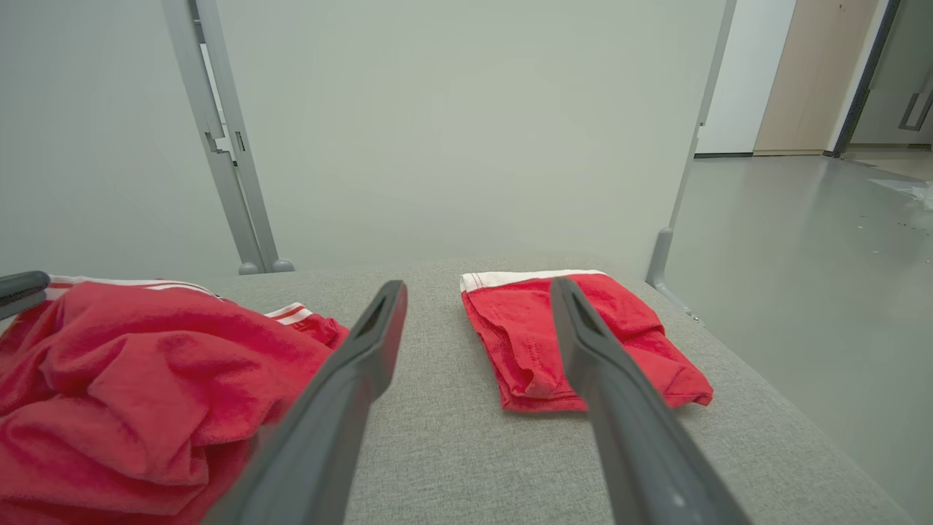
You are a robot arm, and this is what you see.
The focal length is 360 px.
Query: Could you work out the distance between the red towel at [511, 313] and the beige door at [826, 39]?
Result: 446.1 cm
